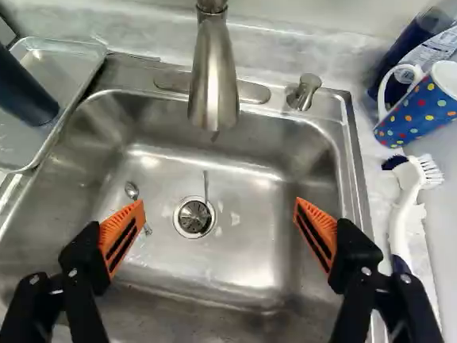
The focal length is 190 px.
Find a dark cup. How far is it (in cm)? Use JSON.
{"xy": [24, 98], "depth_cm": 31.2}
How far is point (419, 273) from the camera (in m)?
0.278
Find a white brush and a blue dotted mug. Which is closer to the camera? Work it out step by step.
White brush: at (419, 174), depth ≈ 30.1 cm
Blue dotted mug: at (433, 101), depth ≈ 26.4 cm
Compare the depths: 26.4 < 30.1
Closer to the camera: blue dotted mug
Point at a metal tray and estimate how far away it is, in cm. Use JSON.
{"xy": [68, 61], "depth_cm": 43.9}
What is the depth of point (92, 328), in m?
0.080
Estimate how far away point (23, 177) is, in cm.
32.5
